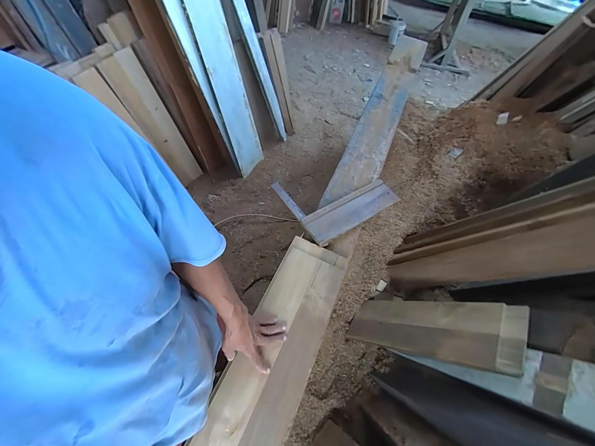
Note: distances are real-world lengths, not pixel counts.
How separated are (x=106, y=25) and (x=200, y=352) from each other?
1.491m

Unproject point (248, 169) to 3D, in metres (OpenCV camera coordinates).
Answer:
(-0.331, -0.369, 1.751)

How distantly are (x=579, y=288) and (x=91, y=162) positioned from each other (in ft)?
3.854

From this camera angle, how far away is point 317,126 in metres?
2.151

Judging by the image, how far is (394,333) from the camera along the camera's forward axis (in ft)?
3.032

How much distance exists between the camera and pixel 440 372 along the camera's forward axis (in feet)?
2.644

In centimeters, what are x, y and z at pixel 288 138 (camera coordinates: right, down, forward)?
(-6.7, -67.7, 205.0)

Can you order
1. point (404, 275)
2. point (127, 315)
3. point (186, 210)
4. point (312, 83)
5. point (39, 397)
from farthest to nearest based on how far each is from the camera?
point (312, 83) → point (404, 275) → point (186, 210) → point (127, 315) → point (39, 397)

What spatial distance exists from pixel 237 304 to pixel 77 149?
0.429m

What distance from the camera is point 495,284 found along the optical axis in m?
0.962

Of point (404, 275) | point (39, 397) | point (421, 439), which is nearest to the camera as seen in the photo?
point (39, 397)

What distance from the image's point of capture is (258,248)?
1.507m

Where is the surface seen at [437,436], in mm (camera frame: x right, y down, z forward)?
(384, 585, 699)

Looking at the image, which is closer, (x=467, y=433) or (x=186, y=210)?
(x=186, y=210)

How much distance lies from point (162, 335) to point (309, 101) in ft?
7.736

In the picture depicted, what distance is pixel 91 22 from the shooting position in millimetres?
1158

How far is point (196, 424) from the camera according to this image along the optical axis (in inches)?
19.12

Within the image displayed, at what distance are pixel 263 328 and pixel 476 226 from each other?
82.4 centimetres

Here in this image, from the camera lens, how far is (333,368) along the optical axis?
110.5cm

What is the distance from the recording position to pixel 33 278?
170 millimetres

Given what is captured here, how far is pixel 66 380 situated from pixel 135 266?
0.329 ft

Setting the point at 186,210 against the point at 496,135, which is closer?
the point at 186,210

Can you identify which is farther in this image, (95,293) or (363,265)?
(363,265)
